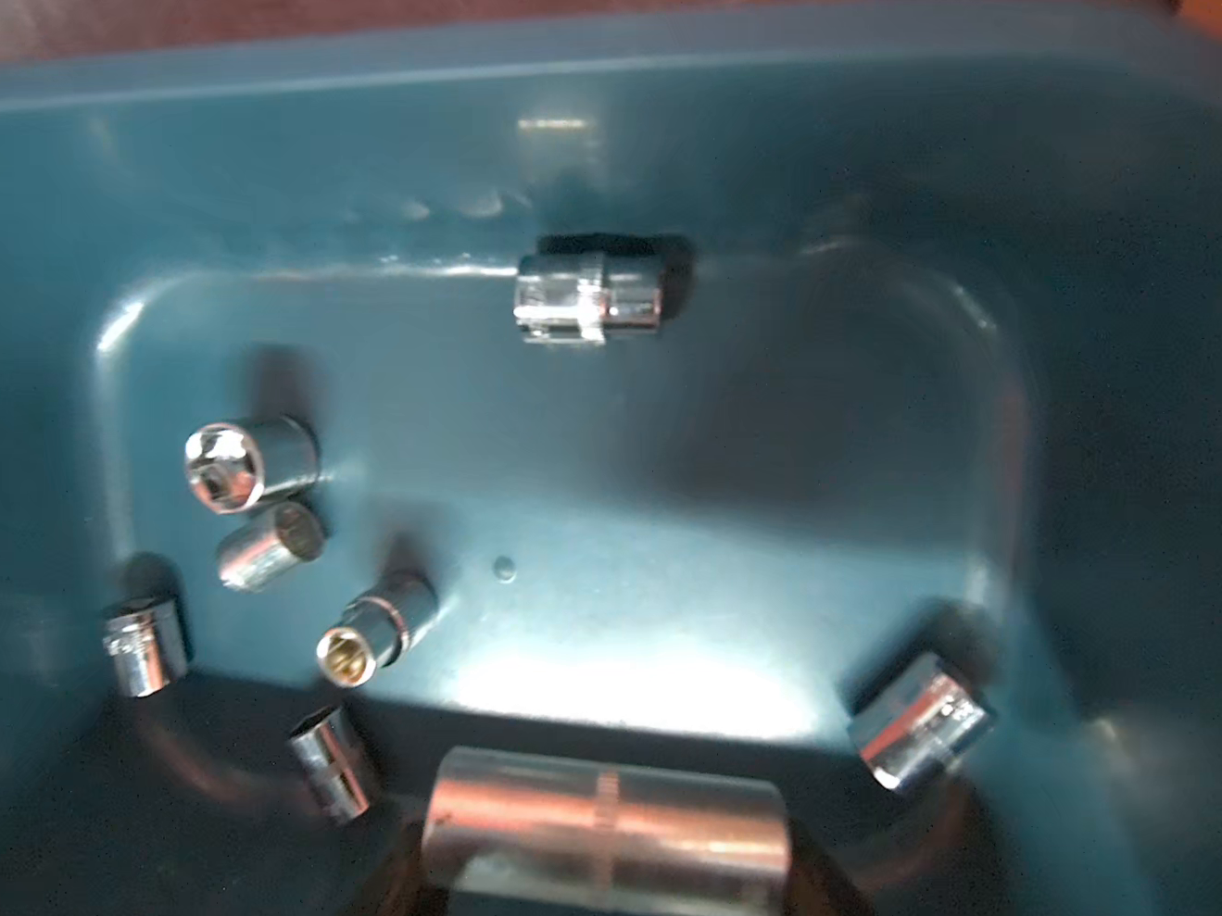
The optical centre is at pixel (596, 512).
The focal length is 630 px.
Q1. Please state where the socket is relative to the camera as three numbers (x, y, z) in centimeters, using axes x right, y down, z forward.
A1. [0.1, 4.0, 8.2]

